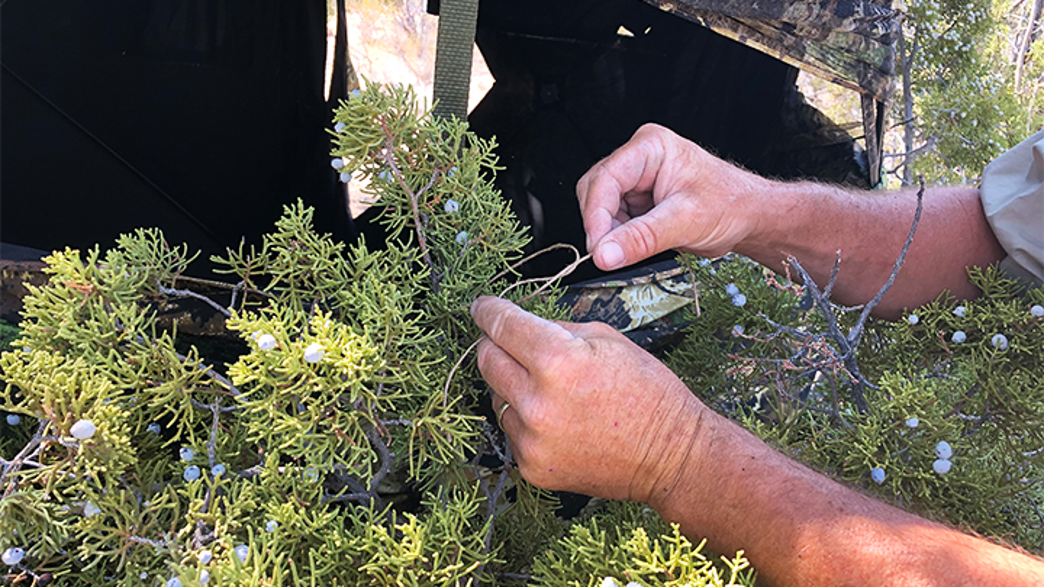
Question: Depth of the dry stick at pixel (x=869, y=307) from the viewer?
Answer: 20.7in from the camera.

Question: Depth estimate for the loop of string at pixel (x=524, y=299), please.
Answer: 23.2in.

